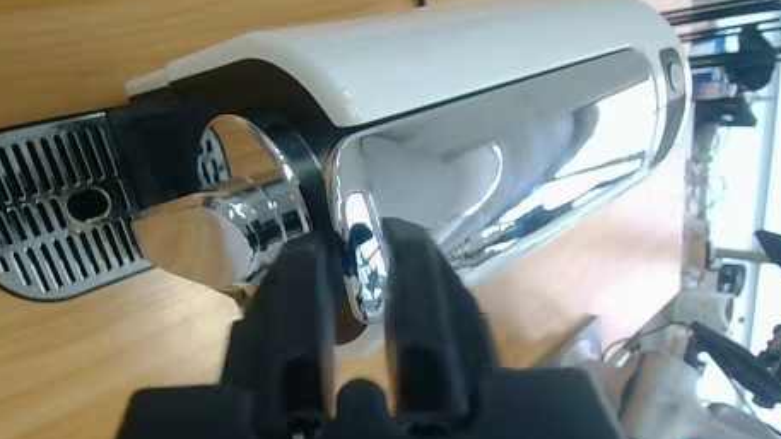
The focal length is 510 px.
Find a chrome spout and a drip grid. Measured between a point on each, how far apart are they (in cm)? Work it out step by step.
Chrome spout: pixel (224, 205), depth ≈ 13.6 cm
Drip grid: pixel (36, 199), depth ≈ 23.8 cm
Difference across the image ≈ 11.5 cm
Depth difference = 23.8 − 13.6 = 10.2 cm
Total distance = √(difference across the image² + depth difference²) = √(11.5² + 10.2²) = 15.4 cm
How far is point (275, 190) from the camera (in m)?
0.138
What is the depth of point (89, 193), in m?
0.251
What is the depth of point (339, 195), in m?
0.133
